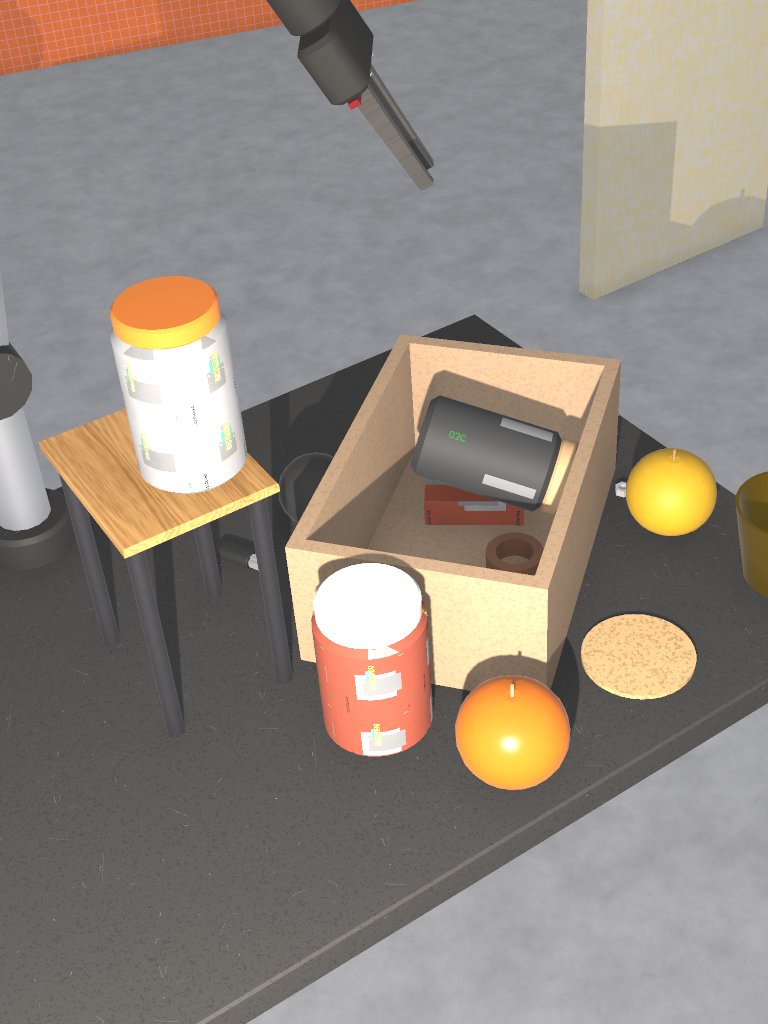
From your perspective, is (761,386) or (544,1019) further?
(761,386)

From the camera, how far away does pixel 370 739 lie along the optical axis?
3.360ft

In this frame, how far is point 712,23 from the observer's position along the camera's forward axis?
8.463 feet

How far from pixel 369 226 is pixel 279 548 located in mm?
1970

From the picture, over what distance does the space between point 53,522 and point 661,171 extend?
5.975ft

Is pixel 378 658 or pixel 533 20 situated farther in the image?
pixel 533 20

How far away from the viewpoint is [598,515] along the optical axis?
47.96 inches

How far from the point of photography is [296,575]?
1065 millimetres

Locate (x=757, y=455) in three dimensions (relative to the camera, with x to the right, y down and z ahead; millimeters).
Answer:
(634, -96, 2379)

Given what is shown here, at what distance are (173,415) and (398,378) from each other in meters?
0.352

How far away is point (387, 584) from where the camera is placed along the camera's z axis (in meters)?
0.999

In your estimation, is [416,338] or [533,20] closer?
[416,338]

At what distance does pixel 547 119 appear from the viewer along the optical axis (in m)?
3.454

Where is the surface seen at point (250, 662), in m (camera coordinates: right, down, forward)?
(-0.107, 0.121, 1.127)

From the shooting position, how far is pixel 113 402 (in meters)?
2.622

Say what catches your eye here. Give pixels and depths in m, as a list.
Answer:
- coaster (638, 656): 1.100 m

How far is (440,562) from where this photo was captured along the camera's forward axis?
102.6 cm

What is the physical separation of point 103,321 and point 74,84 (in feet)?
4.152
